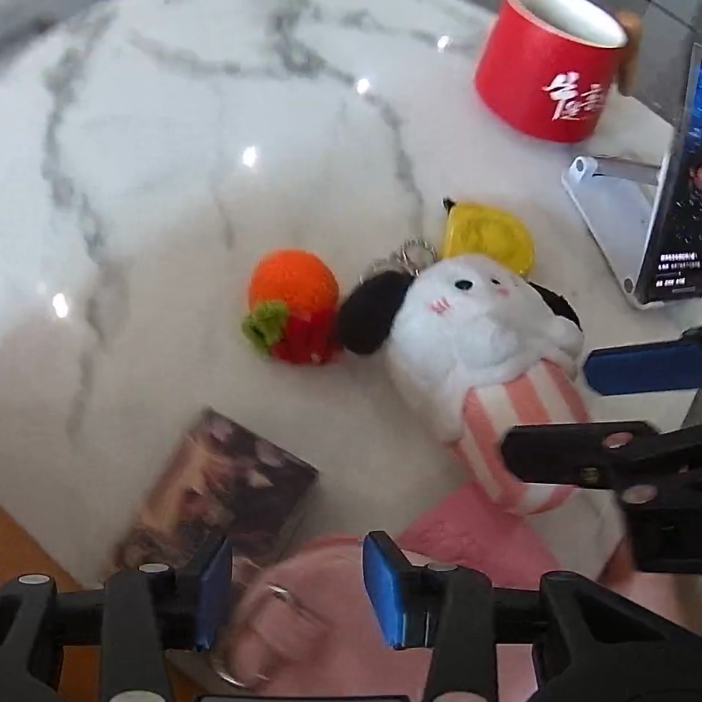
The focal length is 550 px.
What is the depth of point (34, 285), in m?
0.26
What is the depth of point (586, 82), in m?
0.26
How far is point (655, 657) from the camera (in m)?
0.06
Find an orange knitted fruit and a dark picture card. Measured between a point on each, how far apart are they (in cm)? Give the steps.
Orange knitted fruit: pixel (296, 306), depth ~ 22.6 cm
Dark picture card: pixel (226, 497), depth ~ 20.2 cm
Gap in the image plane ~ 8.0 cm
Depth gap = 22.6 - 20.2 = 2.4 cm
Distance = sqrt(gap in the image plane**2 + depth gap**2) = sqrt(8.0**2 + 2.4**2) = 8.4 cm
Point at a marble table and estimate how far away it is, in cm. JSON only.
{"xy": [5, 166], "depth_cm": 29.5}
